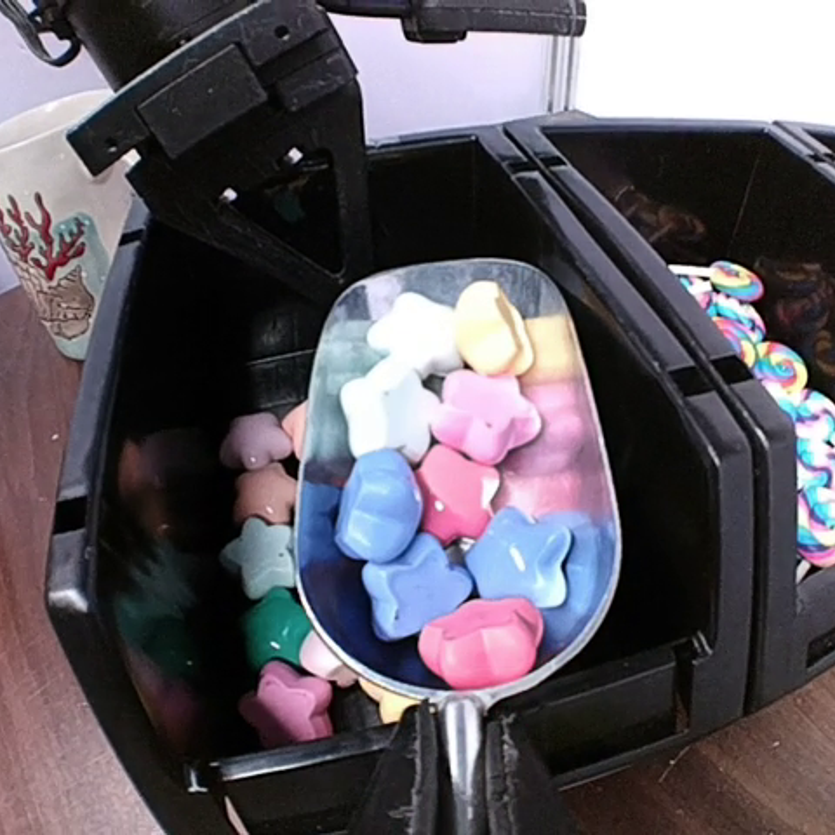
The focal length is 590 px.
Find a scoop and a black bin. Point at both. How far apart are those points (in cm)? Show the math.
Scoop: pixel (562, 477), depth ~ 12.1 cm
Black bin: pixel (679, 192), depth ~ 20.9 cm
Difference in the image plane ~ 12.0 cm
Depth difference = 20.9 - 12.1 = 8.8 cm
Straight-line distance = sqrt(difference in the image plane**2 + depth difference**2) = sqrt(12.0**2 + 8.8**2) = 14.9 cm
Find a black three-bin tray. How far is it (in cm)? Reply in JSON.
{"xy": [204, 340], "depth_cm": 18.1}
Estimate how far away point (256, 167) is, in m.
0.140
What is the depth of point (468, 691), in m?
0.090
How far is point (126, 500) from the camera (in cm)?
10.1
